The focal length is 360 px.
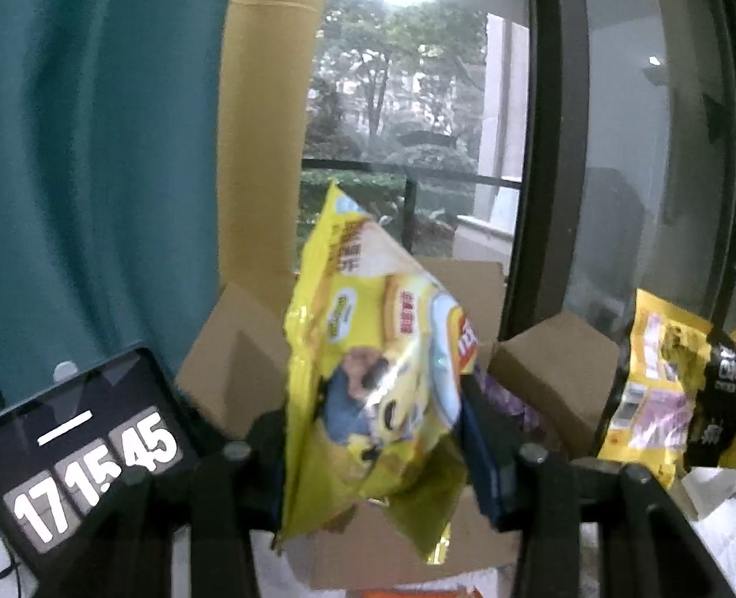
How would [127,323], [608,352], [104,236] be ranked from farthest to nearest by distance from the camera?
[608,352] > [127,323] > [104,236]

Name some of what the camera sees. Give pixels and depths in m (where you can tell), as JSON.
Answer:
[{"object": "open cardboard box", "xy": [244, 349], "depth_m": 0.281}, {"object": "yellow chip bag", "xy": [373, 367], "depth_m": 0.093}, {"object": "tablet", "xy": [73, 455]}]

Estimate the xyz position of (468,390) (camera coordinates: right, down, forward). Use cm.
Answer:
(2.9, 2.7, 10.1)

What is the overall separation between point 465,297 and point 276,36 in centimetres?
36.1

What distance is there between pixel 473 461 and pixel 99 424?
12.16 inches

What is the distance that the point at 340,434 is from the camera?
89 millimetres

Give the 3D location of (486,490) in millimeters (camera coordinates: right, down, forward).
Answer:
(27, 45, 73)

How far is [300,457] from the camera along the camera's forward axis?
0.295 ft

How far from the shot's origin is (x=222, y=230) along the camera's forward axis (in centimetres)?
30.6

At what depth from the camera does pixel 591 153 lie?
41.7cm

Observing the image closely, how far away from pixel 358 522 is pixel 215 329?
0.576ft

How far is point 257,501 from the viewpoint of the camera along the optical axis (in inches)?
2.67

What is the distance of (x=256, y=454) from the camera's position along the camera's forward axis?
3.12 inches

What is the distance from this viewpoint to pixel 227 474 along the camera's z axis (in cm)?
6.8

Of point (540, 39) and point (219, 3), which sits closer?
point (219, 3)

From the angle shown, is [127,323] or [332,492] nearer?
[332,492]

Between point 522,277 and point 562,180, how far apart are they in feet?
0.511

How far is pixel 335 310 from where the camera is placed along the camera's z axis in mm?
106
